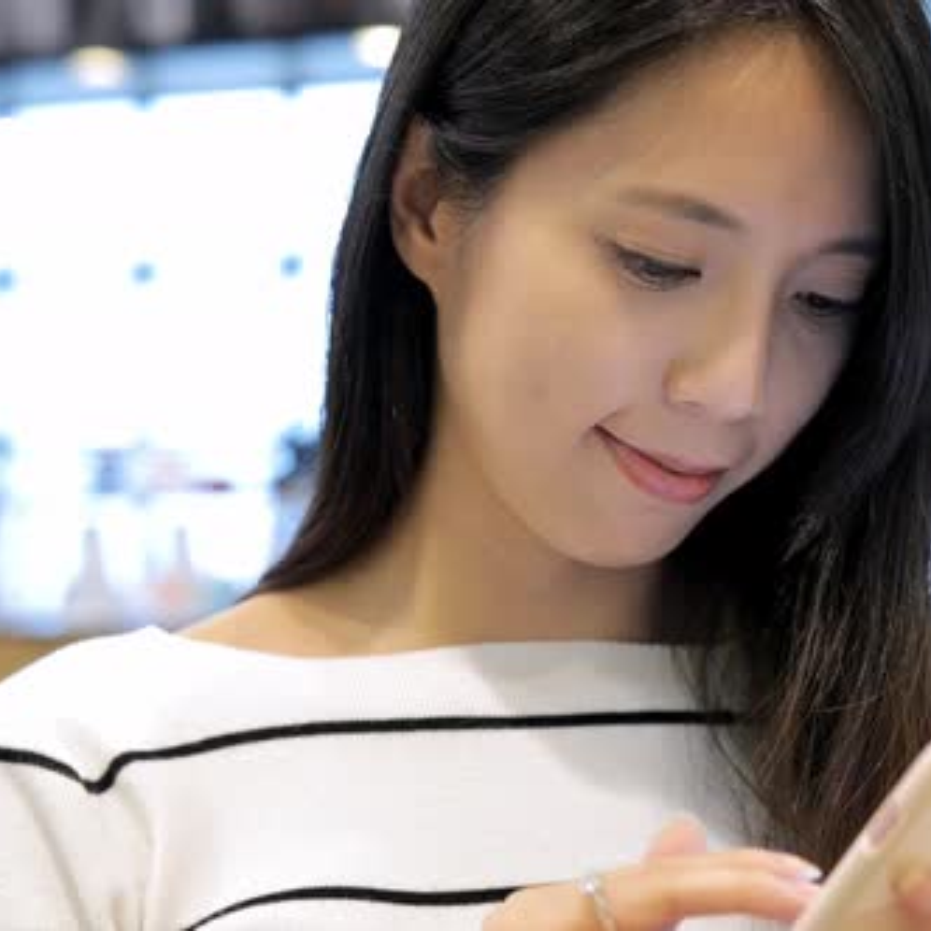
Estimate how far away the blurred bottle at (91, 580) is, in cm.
293.0
